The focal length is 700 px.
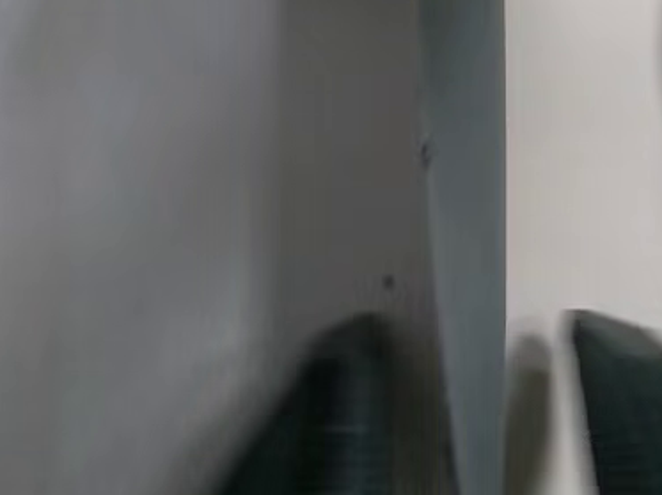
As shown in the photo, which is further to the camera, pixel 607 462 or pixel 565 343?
pixel 565 343

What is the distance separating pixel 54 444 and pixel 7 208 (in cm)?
3.5

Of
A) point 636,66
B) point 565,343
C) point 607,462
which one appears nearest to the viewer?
point 607,462

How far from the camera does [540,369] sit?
0.320 feet

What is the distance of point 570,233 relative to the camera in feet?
0.36

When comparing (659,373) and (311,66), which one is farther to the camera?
(311,66)

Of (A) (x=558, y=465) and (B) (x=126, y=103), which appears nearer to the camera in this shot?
(A) (x=558, y=465)

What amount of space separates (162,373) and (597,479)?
6.0 cm

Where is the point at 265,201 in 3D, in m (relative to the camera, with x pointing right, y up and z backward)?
(-0.009, 0.007, -0.108)

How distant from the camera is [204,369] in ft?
0.33

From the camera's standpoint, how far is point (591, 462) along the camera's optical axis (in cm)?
7.3

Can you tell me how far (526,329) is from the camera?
0.10 m

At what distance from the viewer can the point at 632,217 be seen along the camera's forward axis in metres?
0.11

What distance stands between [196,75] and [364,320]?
4.9cm

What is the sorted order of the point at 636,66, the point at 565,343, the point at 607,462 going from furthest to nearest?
the point at 636,66 > the point at 565,343 > the point at 607,462

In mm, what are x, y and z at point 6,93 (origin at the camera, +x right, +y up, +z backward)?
(-49, 23, -113)

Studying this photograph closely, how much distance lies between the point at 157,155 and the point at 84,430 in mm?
41

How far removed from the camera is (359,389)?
0.08 metres

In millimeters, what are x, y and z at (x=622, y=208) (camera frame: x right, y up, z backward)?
(48, 7, -111)

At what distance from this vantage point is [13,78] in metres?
0.11

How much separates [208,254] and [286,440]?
42 millimetres

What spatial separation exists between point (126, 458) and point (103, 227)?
1.31 inches

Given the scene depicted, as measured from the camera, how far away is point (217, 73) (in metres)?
0.11
